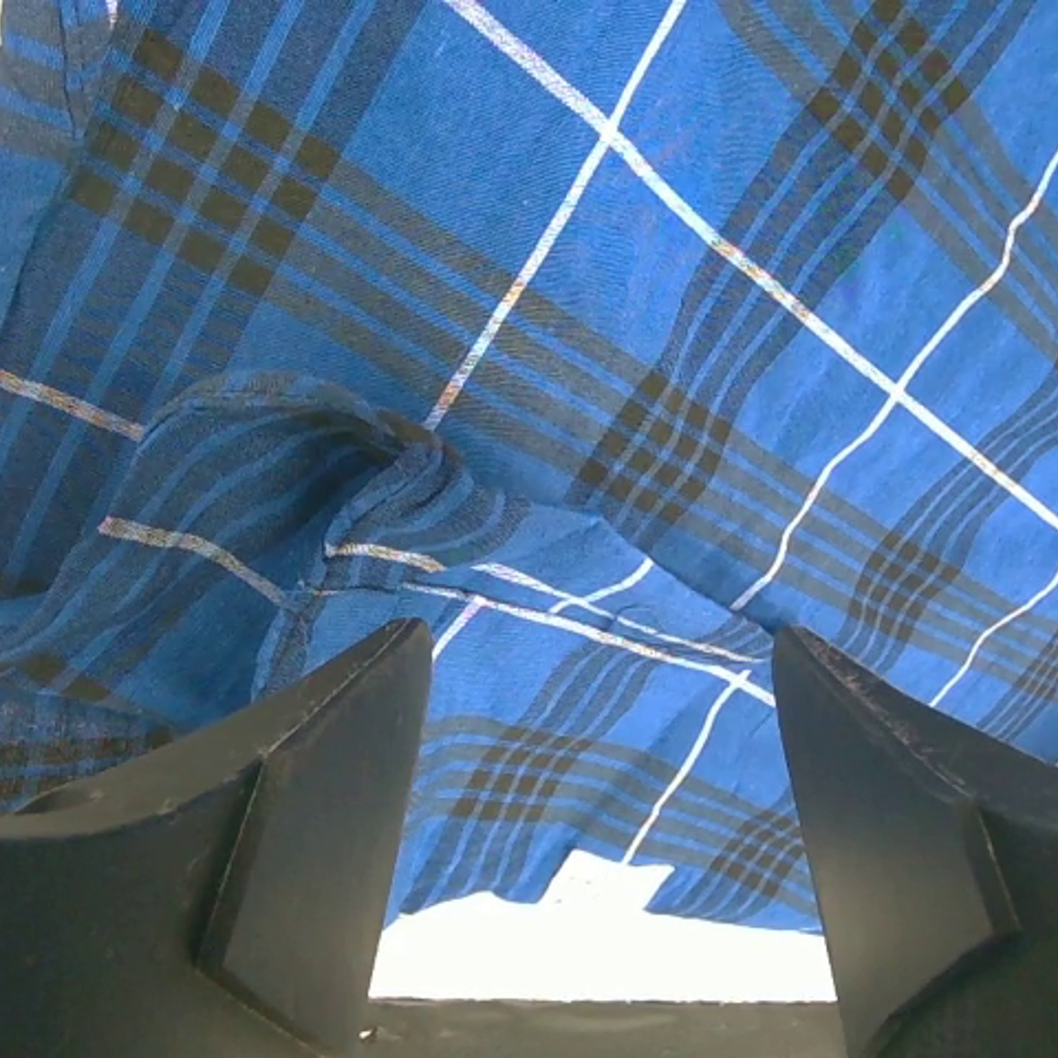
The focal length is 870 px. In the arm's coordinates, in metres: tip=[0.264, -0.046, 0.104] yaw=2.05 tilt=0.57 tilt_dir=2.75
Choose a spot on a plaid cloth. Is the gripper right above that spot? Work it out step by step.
Plaid cloth: pixel (891, 325)
Where the gripper would land: (518, 540)
Gap right in the picture ≈ 0.129 m
Gap up in the picture ≈ 0.020 m
Picture right, in the arm's axes = (cos(yaw), sin(yaw)) = (cos(2.05), sin(2.05)) = (-0.461, 0.887)
Picture up, in the arm's axes = (-sin(yaw), cos(yaw)) = (-0.887, -0.461)
Move = gap right × picture right + gap up × picture up = 0.129 × (-0.461, 0.887) + 0.020 × (-0.887, -0.461) = (-0.077, 0.105) m
Target = tip + move = (0.264, -0.046) + (-0.077, 0.105) = (0.187, 0.059) m
Distance to move = √((-0.077)² + 0.105²) = 0.130 m
Lined up (within 0.02 m)? 0.130 ≥ 0.02, so no
